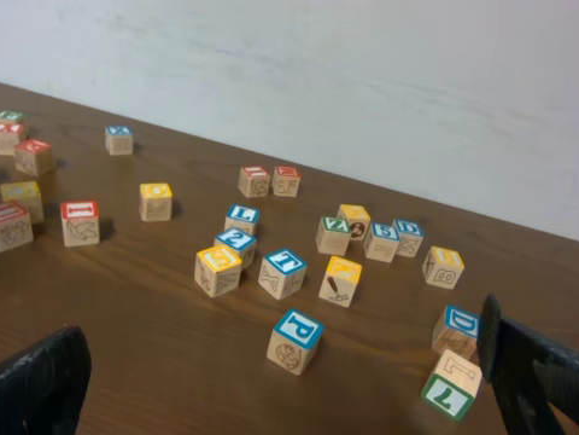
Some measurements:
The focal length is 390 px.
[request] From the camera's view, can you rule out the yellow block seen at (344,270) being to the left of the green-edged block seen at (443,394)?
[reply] no
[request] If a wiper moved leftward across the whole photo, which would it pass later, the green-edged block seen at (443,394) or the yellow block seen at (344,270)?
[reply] the yellow block
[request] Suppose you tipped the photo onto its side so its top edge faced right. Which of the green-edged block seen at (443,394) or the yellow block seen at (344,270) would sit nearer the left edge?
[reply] the green-edged block
